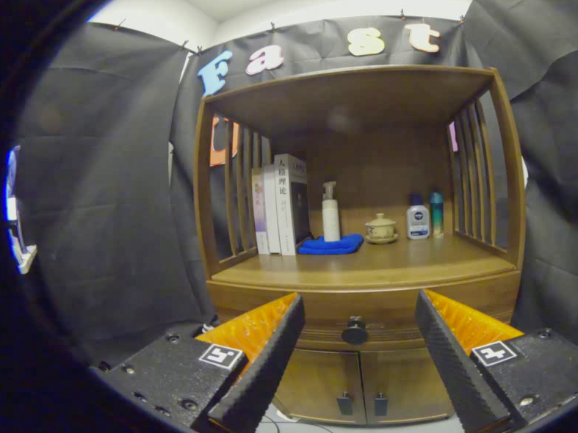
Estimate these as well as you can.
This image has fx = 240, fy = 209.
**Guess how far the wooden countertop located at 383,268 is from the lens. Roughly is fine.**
roughly 39 cm

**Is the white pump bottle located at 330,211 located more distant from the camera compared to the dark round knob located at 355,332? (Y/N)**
Y

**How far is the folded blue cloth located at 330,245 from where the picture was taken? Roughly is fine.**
roughly 55 cm

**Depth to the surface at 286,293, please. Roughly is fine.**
roughly 36 cm

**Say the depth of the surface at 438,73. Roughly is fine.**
roughly 27 cm

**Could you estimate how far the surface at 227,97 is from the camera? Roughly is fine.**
roughly 40 cm

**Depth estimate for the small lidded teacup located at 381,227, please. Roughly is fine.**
roughly 56 cm

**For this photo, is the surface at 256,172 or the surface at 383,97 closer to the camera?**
the surface at 383,97

